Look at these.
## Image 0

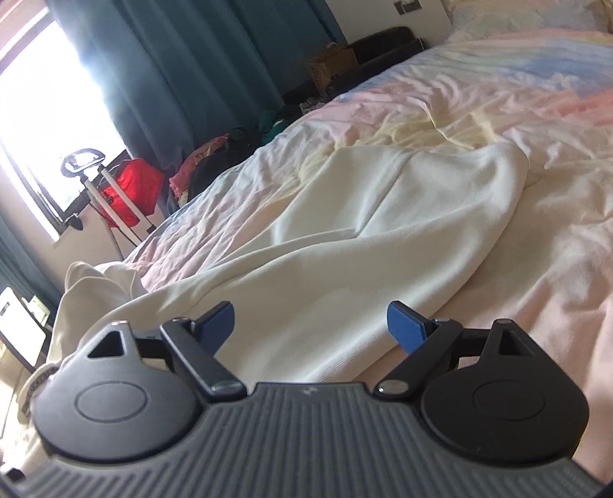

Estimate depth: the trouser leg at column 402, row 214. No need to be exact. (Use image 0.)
26 centimeters
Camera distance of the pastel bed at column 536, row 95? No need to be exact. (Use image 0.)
31 centimeters
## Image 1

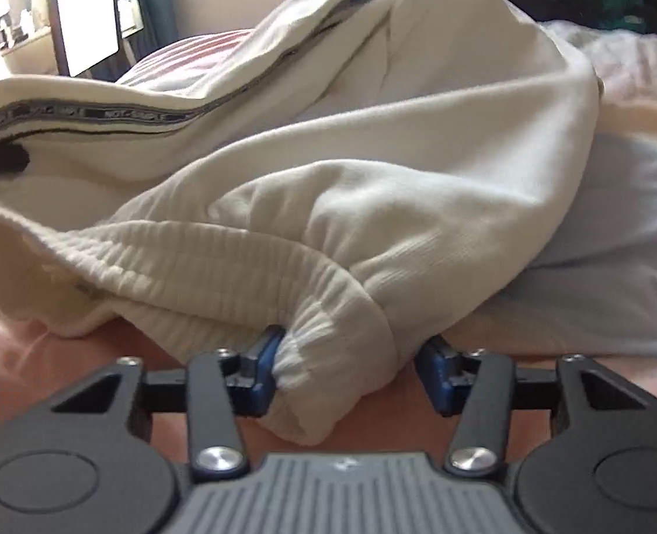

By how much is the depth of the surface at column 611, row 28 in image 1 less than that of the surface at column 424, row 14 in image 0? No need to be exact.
18 centimeters
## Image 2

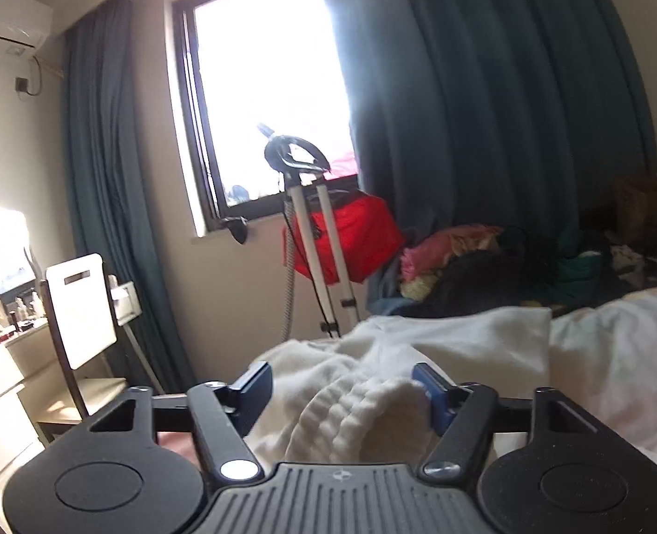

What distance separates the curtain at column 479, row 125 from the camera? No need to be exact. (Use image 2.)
121 centimeters
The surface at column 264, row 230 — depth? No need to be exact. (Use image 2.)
150 centimeters
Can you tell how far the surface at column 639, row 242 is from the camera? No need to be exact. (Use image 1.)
22 centimeters
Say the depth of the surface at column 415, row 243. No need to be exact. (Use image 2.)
120 centimeters
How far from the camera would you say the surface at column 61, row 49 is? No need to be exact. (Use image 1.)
103 centimeters
